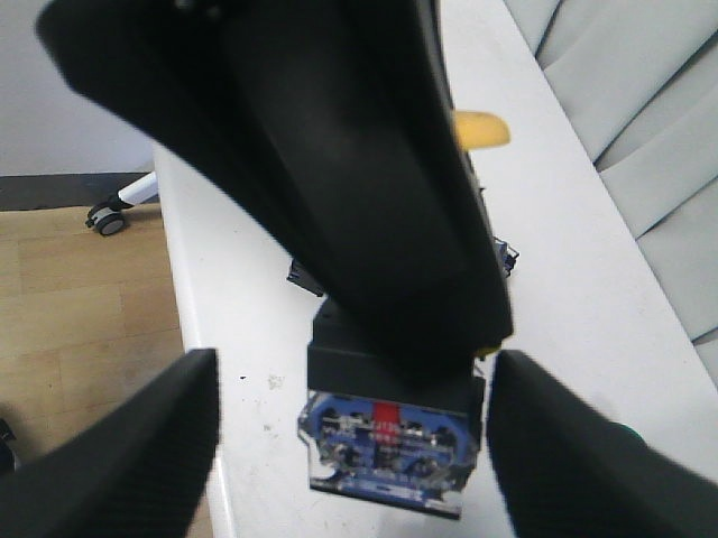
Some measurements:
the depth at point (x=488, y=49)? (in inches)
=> 25.7 in.
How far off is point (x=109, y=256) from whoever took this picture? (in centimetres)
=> 111.0 cm.
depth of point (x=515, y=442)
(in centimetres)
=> 10.1 cm.
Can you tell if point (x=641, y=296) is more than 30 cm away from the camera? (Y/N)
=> Y.
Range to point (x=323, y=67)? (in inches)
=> 2.9 in.
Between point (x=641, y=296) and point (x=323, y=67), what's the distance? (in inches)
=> 22.4 in.
